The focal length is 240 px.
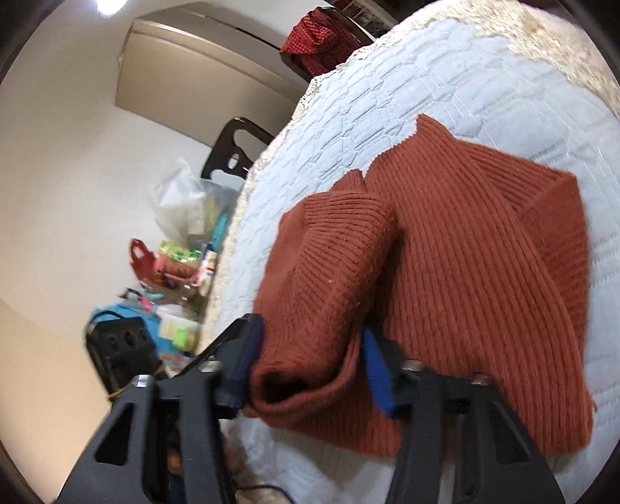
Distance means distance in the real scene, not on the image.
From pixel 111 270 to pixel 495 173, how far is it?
1.167 m

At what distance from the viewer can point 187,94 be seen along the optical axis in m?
0.909

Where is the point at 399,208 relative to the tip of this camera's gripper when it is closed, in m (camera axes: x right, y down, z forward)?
(0.052, -0.067, 0.001)

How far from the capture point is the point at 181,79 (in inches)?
32.39

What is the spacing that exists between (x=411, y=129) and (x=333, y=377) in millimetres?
197

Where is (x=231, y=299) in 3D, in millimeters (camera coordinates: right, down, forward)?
(-131, 66, 391)

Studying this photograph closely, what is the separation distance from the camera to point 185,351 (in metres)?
0.579

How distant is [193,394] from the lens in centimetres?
6.2

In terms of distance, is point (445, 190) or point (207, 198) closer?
point (445, 190)

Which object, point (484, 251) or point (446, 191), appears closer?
point (484, 251)

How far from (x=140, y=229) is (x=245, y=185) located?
0.596 m

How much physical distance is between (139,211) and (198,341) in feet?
2.518

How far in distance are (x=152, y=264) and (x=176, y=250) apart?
0.135 metres

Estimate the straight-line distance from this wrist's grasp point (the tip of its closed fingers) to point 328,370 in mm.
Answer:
35

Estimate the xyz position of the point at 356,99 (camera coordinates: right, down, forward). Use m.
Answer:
(0.069, -0.228, 0.279)

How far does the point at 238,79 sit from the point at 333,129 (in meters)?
0.950

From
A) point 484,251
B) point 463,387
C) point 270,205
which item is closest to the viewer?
point 463,387

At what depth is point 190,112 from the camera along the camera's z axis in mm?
1018

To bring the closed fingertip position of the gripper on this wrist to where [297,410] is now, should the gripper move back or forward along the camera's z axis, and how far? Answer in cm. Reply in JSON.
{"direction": "back", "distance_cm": 3.7}

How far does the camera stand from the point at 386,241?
0.376 ft

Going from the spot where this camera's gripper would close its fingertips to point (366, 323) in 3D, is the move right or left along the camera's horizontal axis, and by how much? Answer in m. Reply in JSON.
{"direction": "right", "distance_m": 0.027}

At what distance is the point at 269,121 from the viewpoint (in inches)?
42.18

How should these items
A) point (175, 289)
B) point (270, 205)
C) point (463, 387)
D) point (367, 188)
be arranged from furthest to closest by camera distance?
point (175, 289) > point (270, 205) > point (367, 188) > point (463, 387)

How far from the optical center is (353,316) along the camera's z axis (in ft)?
0.352

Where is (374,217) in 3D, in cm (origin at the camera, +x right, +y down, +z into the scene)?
(3.4, -2.2, 11.8)

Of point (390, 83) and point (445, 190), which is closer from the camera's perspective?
point (445, 190)

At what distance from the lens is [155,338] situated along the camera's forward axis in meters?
0.603
